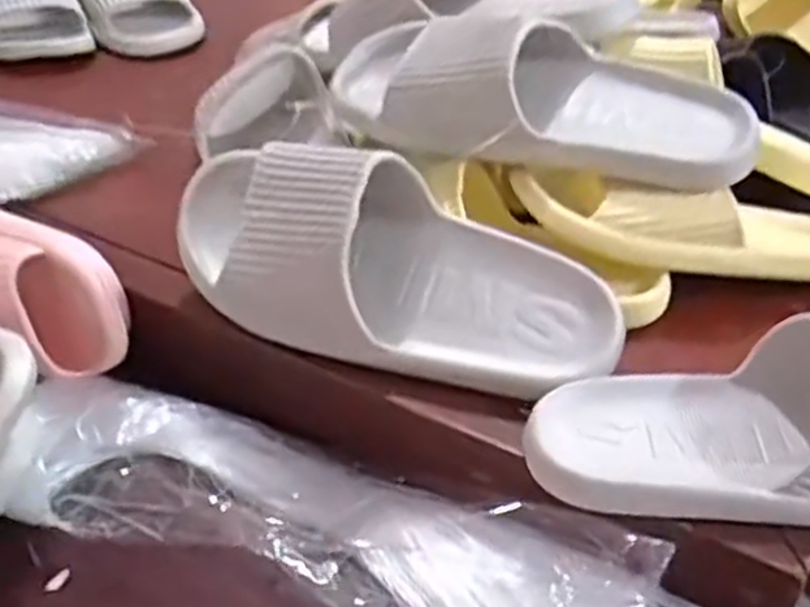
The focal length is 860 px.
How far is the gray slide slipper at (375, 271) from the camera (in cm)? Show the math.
Opposite edges: (177, 212), (623, 316)
Actual size across the view ≈ 26.9 cm
Size in the image = √((623 − 177)² + (316 − 212)²) = 458 px
Distance from the camera = focal length × actual size / size in the image = 860 × 26.9 / 458 = 50.5 cm
